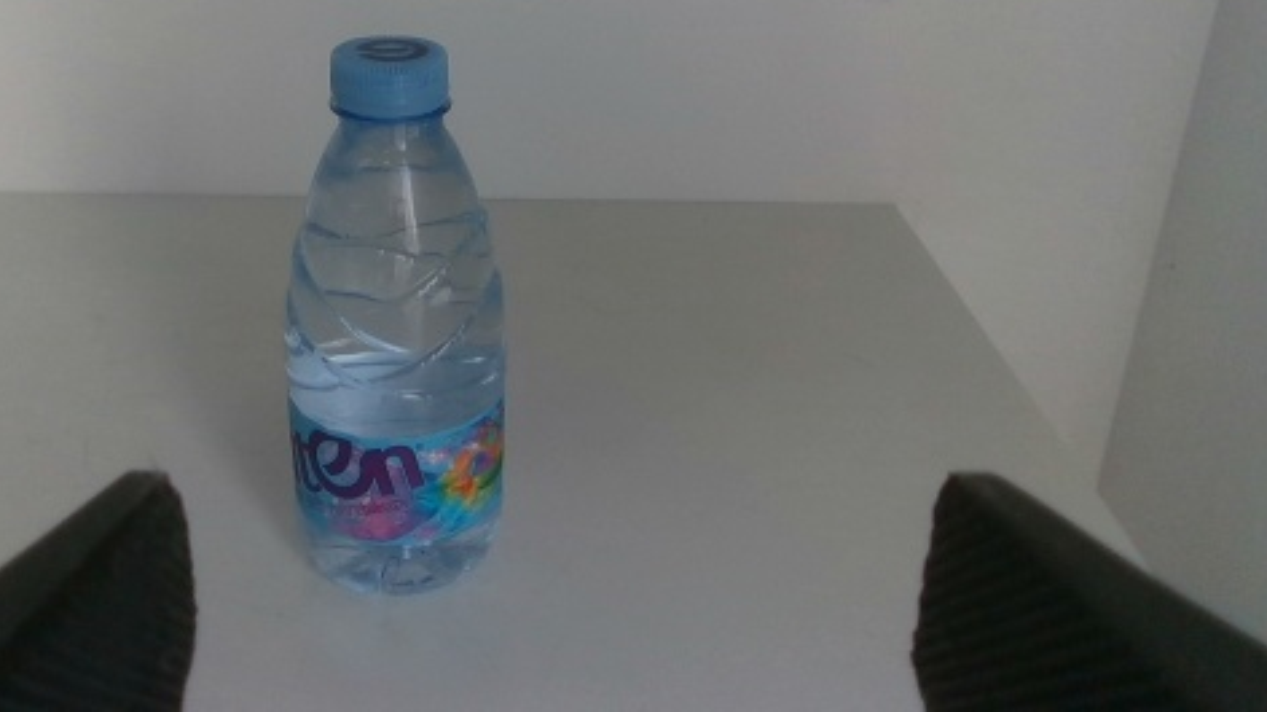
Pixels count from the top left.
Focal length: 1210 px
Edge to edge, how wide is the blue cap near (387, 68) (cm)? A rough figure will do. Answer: Maybe 3 cm.
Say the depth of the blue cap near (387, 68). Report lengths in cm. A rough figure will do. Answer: Estimated at 32 cm.
